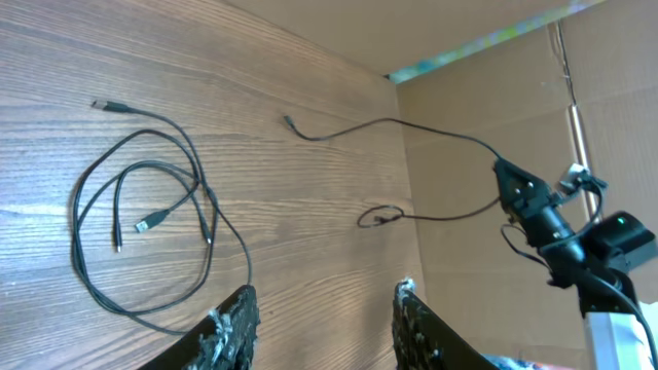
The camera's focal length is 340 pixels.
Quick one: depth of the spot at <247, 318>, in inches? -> 3.3
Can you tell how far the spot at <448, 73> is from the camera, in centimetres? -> 97.5
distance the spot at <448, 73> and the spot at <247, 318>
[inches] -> 40.6
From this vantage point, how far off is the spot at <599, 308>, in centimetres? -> 41.6
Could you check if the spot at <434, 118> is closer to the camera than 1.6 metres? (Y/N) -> Y.
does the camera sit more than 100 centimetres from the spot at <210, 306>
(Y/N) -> N.
